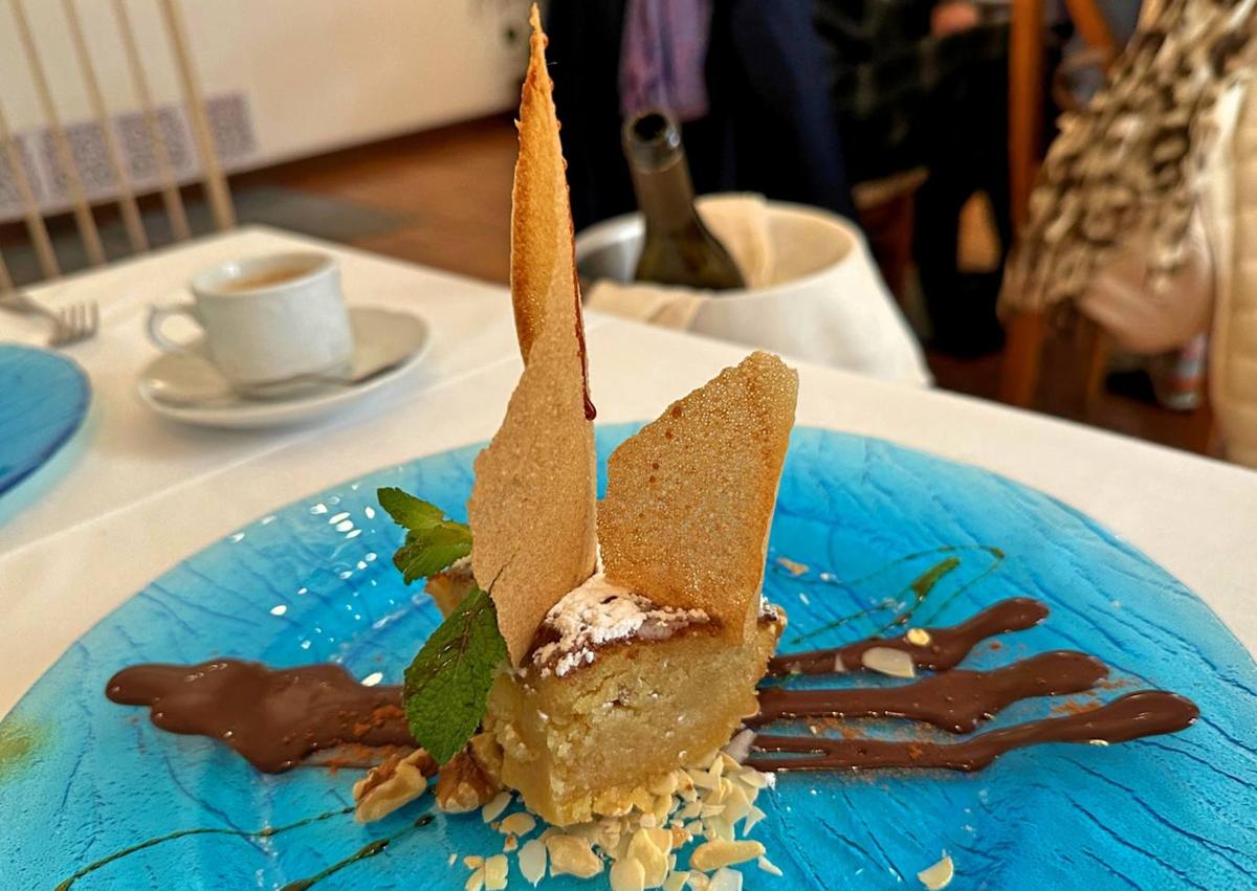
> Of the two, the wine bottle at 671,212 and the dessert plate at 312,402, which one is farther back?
the wine bottle
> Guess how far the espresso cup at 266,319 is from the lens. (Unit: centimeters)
74.6cm
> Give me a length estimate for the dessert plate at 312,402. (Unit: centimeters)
14.0cm
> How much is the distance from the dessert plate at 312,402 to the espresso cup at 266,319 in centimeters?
4.5cm
